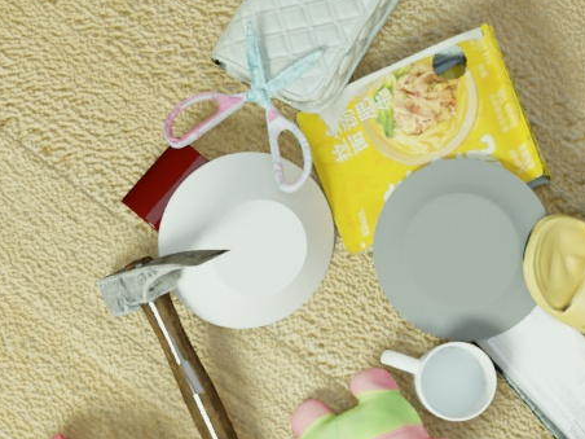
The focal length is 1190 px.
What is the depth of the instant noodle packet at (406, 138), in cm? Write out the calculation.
Opposite edges: (319, 180), (520, 101)
Real span ≈ 21.7 cm
Apparent span = √((520 - 319)² + (180 - 101)²) = 216 px
Distance from the camera = focal length × real span / apparent span = 1190 × 21.7 / 216 = 119.6 cm
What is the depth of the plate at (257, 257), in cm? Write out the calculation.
Opposite edges: (157, 240), (334, 240)
Real span ≈ 17.0 cm
Apparent span = 334 - 157 = 177 px
Distance from the camera = focal length × real span / apparent span = 1190 × 17.0 / 177 = 114.3 cm
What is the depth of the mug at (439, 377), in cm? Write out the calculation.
Opposite edges: (381, 362), (493, 363)
Real span ≈ 10.9 cm
Apparent span = √((493 - 381)² + (363 - 362)²) = 112 px
Distance from the camera = focal length × real span / apparent span = 1190 × 10.9 / 112 = 115.8 cm
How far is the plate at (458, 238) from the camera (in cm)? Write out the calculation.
Opposite edges: (458, 157), (458, 340)
Real span ≈ 17.7 cm
Apparent span = 340 - 157 = 183 px
Distance from the camera = focal length × real span / apparent span = 1190 × 17.7 / 183 = 115.1 cm
